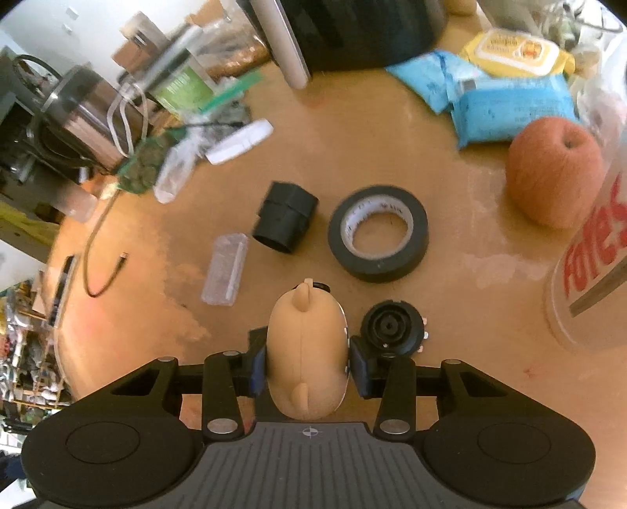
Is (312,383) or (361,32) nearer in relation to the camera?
(312,383)

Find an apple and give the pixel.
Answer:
(553, 172)

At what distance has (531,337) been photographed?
145 mm

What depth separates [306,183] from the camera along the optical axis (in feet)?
0.878

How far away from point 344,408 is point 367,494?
0.488 ft

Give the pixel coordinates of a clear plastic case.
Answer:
(225,268)

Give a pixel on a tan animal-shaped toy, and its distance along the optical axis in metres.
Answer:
(306,352), 0.110 metres

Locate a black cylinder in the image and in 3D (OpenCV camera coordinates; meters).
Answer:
[286,221], at (-0.017, -0.038, 0.215)

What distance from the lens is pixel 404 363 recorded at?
88 mm

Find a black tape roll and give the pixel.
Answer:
(378, 233)

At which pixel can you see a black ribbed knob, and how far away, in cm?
(392, 323), 16.8 cm

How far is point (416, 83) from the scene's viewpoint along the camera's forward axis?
245mm

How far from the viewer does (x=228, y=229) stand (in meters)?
0.288

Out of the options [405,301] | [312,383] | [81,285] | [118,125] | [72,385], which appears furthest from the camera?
[118,125]

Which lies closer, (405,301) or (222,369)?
(222,369)

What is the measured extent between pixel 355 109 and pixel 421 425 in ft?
0.983

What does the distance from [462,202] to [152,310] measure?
0.322 metres

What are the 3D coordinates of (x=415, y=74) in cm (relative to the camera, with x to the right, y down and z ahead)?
(11.5, -21.3, 24.9)

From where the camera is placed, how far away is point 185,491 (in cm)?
3.5

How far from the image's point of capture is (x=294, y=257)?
0.241 m

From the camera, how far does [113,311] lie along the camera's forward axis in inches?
13.12

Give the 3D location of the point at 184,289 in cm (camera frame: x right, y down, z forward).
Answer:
(-12.7, 1.8, 28.3)

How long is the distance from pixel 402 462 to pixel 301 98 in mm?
387
